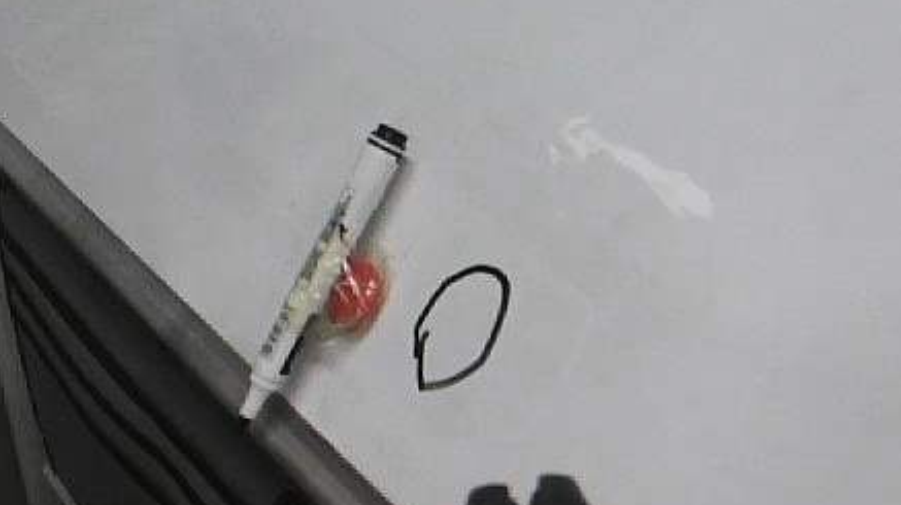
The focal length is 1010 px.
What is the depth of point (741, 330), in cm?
31.6
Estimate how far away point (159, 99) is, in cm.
51.3
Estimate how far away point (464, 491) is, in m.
0.36
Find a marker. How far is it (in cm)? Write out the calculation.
Location: (376, 170)
Opposite edges: (247, 419), (393, 131)
Size in the image = √((393 − 247)² + (419 − 131)²) = 323 px
Physical size ≈ 12.9 cm
Depth = focal length × physical size ÷ size in the image = 1010 × 12.9 ÷ 323 = 40.3 cm
